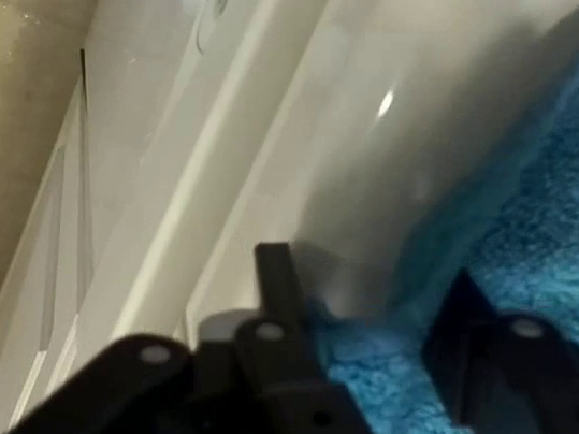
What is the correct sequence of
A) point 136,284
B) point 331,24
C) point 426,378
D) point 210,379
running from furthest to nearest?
point 136,284
point 331,24
point 426,378
point 210,379

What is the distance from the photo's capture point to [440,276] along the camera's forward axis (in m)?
0.156

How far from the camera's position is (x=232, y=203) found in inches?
8.93

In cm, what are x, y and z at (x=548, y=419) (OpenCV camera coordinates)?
(3.1, 2.5, 10.1)

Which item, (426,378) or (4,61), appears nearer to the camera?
(426,378)

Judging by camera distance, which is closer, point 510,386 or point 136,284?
point 510,386

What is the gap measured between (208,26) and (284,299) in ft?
0.576

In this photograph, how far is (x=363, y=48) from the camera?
168 mm

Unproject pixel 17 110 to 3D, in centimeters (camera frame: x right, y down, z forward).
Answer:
(-37.1, -14.6, 104.4)

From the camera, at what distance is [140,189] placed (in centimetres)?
29.1

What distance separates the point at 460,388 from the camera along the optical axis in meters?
0.143

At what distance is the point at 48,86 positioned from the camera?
1038mm

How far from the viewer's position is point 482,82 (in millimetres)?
162

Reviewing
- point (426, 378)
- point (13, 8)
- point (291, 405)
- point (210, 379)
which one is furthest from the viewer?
point (13, 8)

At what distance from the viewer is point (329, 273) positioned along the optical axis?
0.169 meters

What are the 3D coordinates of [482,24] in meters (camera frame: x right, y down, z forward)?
(0.038, -0.038, 0.159)

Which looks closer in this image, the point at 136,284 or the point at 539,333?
the point at 539,333

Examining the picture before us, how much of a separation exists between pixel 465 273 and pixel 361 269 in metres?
0.024

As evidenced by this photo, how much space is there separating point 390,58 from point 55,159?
76.5cm

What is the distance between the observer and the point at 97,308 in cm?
28.7

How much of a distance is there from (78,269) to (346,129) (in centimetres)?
31.9

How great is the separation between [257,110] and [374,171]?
6.9cm

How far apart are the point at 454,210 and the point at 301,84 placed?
53 millimetres
